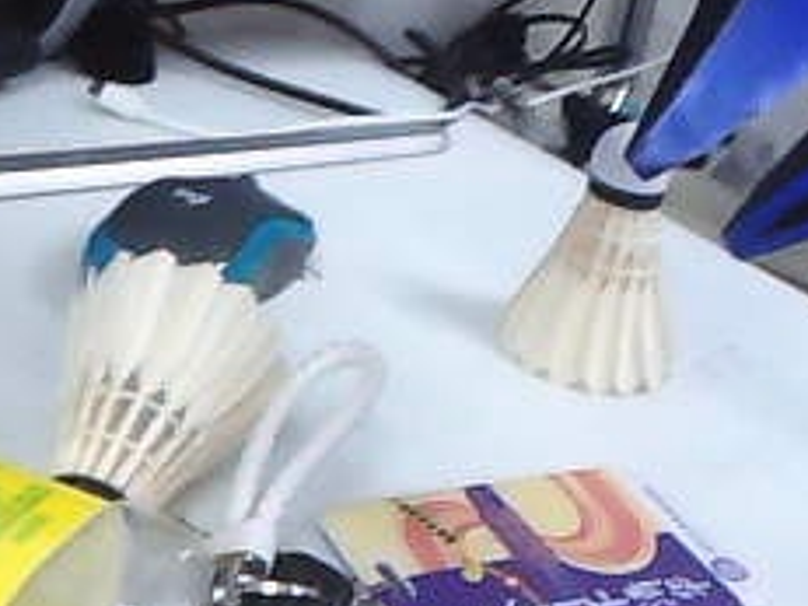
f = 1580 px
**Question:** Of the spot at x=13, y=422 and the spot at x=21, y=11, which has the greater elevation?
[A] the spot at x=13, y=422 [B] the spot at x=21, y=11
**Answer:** B

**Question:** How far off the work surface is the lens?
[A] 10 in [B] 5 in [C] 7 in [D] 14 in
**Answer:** A

